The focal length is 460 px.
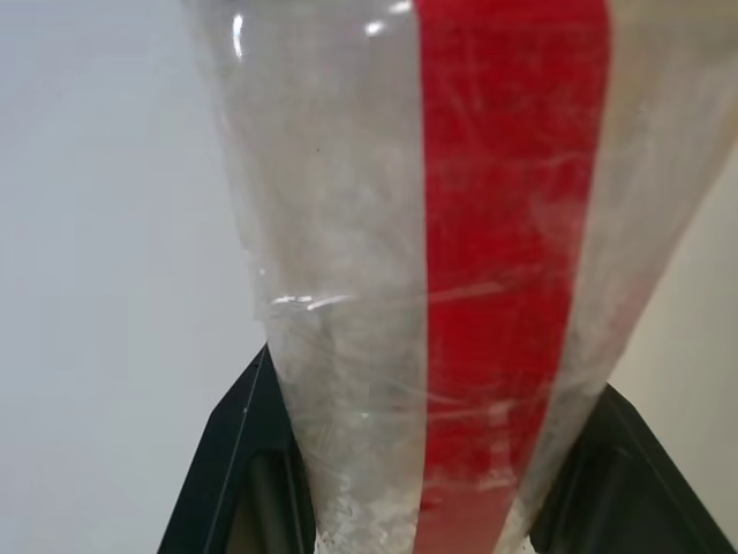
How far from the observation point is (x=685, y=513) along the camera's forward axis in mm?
58

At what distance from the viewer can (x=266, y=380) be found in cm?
7.0

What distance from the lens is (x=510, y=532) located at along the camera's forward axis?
0.069 metres

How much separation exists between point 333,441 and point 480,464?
0.021 metres

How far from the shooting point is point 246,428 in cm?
6.5

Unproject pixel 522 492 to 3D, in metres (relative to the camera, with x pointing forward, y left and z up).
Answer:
(0.067, -0.023, -0.031)

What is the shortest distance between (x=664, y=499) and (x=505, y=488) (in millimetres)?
20

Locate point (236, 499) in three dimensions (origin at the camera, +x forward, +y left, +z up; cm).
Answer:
(5.8, 1.7, -2.8)

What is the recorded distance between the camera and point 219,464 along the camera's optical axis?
0.061 meters

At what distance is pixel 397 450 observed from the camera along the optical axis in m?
0.066

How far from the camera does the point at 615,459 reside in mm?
63

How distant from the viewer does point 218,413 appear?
68 millimetres

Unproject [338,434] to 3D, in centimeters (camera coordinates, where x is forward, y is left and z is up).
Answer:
(6.7, 0.5, -2.3)

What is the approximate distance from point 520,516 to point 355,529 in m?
0.025

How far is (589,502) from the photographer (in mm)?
65

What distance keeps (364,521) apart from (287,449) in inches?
0.76
